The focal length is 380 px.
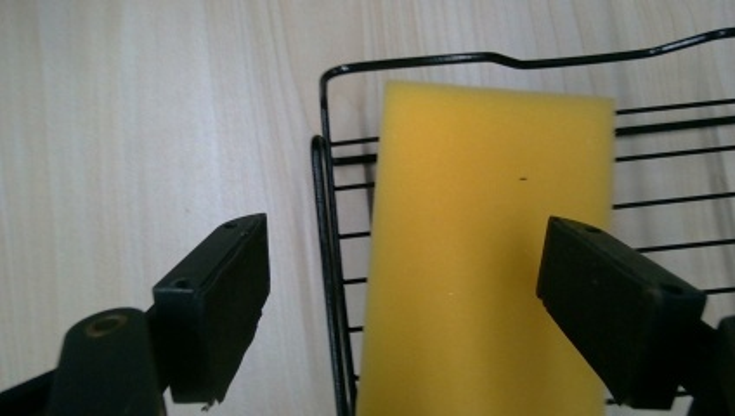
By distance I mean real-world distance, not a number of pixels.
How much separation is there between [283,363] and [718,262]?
0.672ft

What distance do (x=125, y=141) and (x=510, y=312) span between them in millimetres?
184

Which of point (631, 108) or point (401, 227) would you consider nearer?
point (401, 227)

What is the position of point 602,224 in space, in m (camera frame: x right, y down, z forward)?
(0.069, 0.004, 0.109)

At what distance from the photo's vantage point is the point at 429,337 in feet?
0.346

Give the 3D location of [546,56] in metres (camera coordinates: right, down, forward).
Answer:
(0.087, -0.073, 0.179)

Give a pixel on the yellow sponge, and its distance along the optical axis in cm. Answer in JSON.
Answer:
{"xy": [489, 252], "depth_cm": 10.7}

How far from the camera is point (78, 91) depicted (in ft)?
0.597

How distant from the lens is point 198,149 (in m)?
0.179

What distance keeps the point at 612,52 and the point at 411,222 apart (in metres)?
0.149

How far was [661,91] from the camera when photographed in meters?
0.177

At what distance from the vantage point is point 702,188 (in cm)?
17.4

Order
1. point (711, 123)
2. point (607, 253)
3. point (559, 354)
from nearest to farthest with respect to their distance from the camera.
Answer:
point (607, 253) → point (559, 354) → point (711, 123)

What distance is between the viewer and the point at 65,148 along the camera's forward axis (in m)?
0.180

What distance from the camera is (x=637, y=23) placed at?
0.590ft

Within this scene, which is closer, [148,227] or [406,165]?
[406,165]

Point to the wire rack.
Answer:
[325,215]

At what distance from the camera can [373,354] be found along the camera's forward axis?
0.350 ft
